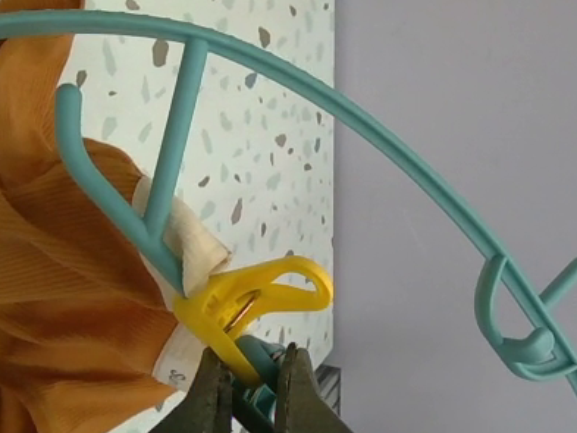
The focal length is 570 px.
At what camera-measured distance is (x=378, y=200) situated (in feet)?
2.072

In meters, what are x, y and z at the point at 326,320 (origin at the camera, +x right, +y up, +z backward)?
(0.045, -0.124, -0.673)

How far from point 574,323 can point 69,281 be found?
52.0 centimetres

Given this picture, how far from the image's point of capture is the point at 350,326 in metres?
0.693

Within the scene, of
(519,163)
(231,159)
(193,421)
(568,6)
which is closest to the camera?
(193,421)

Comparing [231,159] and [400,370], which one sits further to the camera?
[400,370]

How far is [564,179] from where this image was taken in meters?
0.539

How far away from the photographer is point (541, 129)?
538 mm

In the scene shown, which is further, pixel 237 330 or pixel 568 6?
pixel 568 6

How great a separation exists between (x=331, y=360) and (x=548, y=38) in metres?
0.431

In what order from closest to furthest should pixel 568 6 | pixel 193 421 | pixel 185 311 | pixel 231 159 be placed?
pixel 193 421 → pixel 185 311 → pixel 231 159 → pixel 568 6

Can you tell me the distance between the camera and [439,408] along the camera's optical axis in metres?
0.666

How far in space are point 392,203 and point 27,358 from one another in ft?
1.450

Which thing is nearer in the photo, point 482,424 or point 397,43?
point 397,43

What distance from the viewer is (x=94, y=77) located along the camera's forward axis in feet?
1.028

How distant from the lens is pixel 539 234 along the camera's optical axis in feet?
1.843

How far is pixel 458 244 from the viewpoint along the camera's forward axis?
1.977 feet

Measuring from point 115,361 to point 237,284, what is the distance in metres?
0.151

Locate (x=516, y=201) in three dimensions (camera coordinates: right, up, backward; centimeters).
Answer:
(22.6, 1.4, -56.4)

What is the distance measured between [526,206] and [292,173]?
9.15 inches

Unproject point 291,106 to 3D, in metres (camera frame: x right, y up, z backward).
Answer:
(0.003, 0.098, -0.525)

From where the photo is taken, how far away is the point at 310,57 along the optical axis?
1.799 feet

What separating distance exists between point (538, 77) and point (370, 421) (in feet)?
1.485
